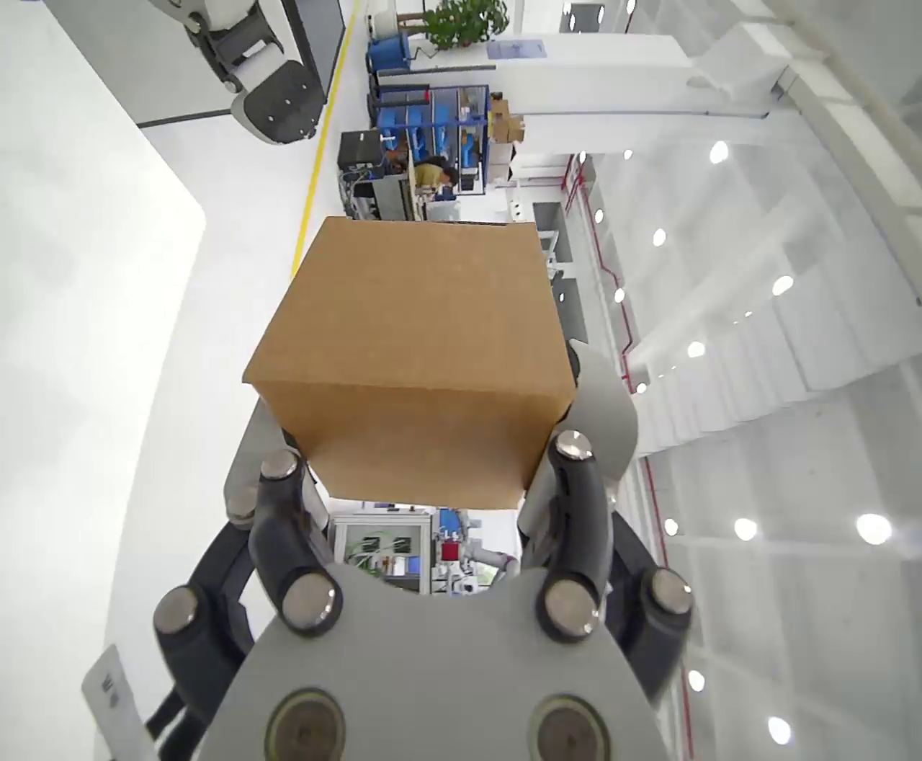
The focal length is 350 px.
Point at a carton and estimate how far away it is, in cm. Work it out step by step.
Position in the image: (412, 360)
Opposite edges: (252, 357), (569, 369)
Span in the image = √((569 − 252)² + (369 − 357)²) = 317 px
Actual span ≈ 7.7 cm
Depth = focal length × actual span ÷ span in the image = 350 × 7.7 ÷ 317 = 8.5 cm
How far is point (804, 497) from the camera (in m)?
3.20
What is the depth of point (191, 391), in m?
1.51
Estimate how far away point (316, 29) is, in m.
0.76
